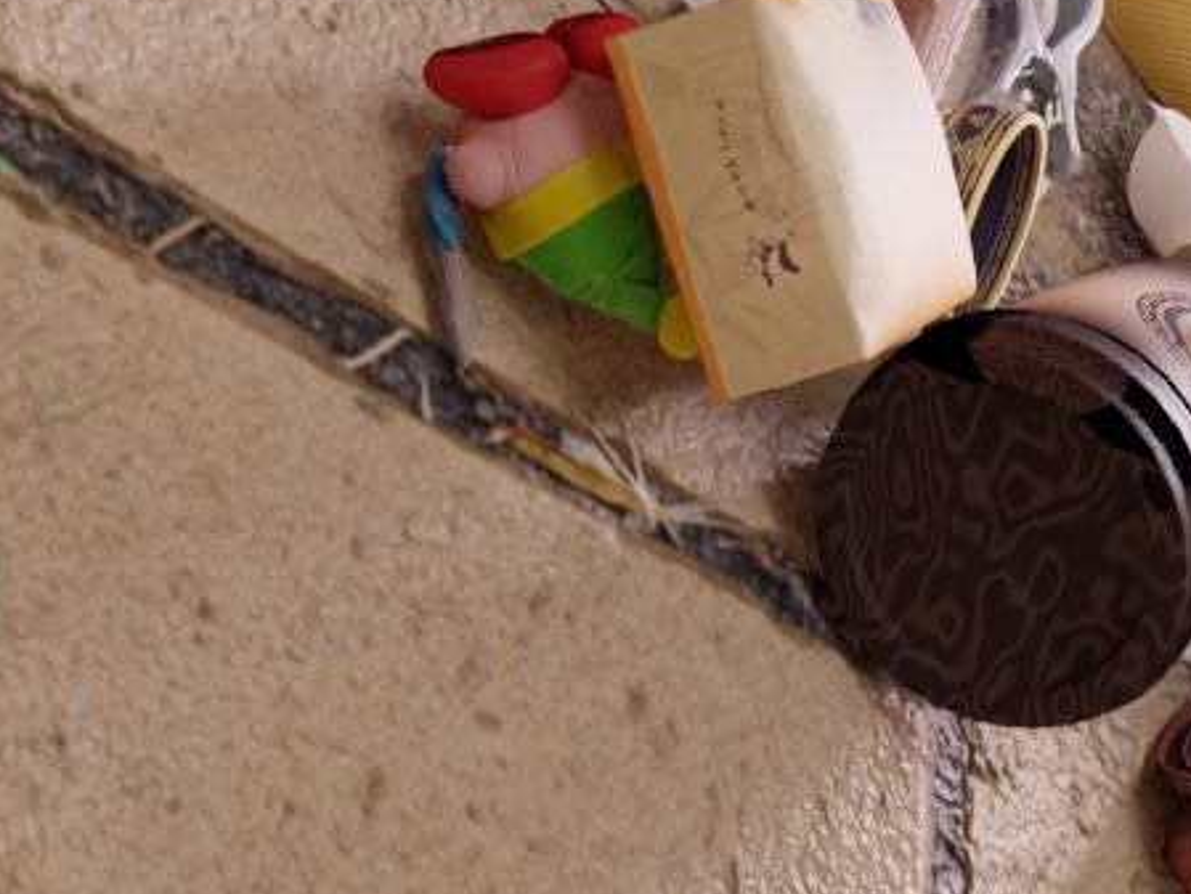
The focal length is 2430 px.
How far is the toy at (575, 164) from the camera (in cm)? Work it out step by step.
Edge pixels: (597, 10), (600, 314)
True size: about 11.7 cm
Size in pixels = sqrt((600 - 597)^2 + (314 - 10)^2) = 304 px
Distance = focal length * true size / size in pixels = 2430 * 11.7 / 304 = 93.5 cm
